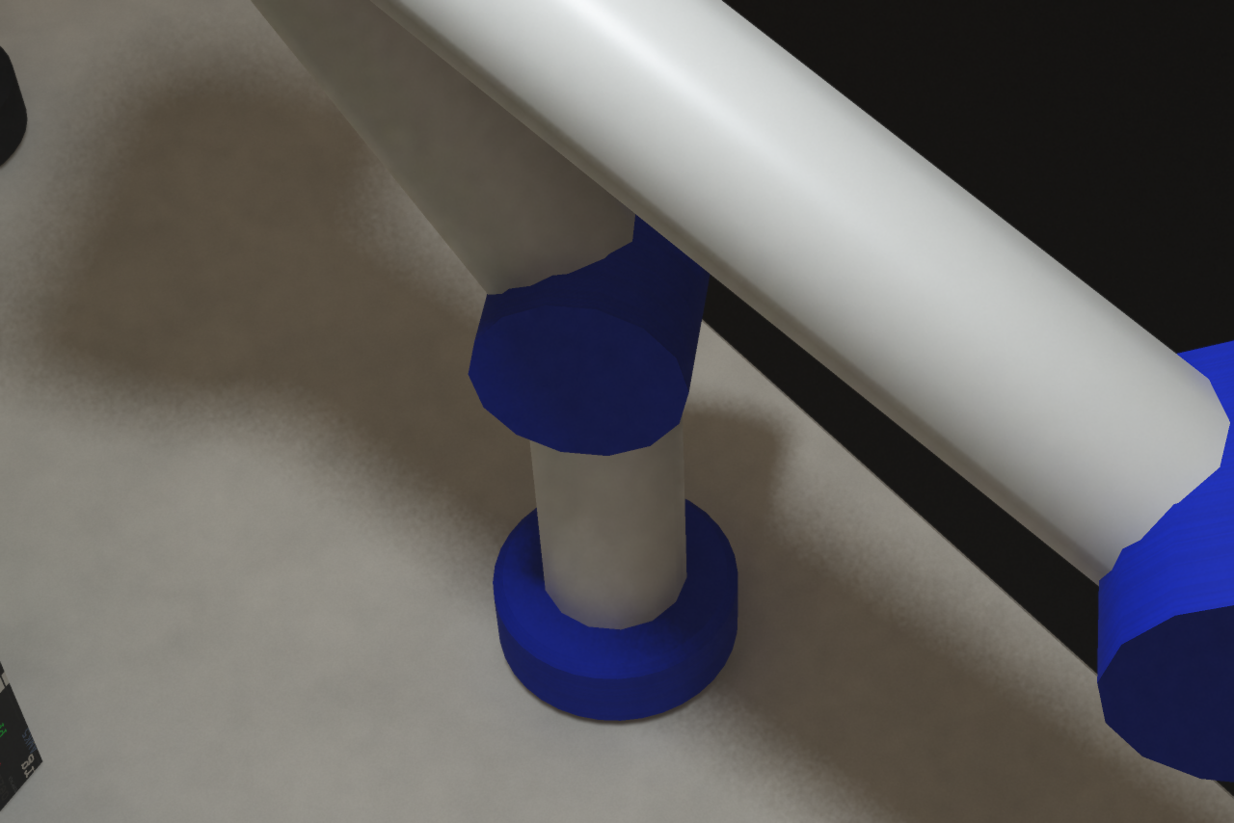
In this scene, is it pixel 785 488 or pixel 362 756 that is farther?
pixel 785 488

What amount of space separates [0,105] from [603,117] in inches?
23.05

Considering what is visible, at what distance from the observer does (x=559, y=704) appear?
835 millimetres

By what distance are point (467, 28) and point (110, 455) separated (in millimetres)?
447

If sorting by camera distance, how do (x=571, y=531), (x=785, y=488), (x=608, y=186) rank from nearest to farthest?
(x=608, y=186)
(x=571, y=531)
(x=785, y=488)

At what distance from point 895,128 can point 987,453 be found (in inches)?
57.42

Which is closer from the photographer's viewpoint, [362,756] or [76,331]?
[362,756]

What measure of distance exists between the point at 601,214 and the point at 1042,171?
1270 millimetres

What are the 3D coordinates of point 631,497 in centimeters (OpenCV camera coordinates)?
(0.5, 2.9, 76.8)

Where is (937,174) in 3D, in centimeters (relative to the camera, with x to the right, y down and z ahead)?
(7.5, -5.5, 52.6)

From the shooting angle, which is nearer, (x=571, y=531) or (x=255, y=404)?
(x=571, y=531)

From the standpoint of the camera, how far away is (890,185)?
516 mm

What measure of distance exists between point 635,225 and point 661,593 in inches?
6.60

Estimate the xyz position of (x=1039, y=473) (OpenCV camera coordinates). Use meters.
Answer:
(0.095, 0.014, 0.507)

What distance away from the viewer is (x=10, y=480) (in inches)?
36.50

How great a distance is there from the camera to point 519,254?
2.241 feet

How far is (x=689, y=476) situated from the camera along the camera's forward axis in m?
0.91

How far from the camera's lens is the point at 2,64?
3.443ft

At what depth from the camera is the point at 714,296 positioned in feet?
5.96

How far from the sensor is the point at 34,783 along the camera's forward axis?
2.723 feet

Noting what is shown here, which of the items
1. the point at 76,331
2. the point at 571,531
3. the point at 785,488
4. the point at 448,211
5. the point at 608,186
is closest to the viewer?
the point at 608,186

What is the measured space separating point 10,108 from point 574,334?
460mm

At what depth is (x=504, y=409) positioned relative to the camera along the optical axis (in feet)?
2.36
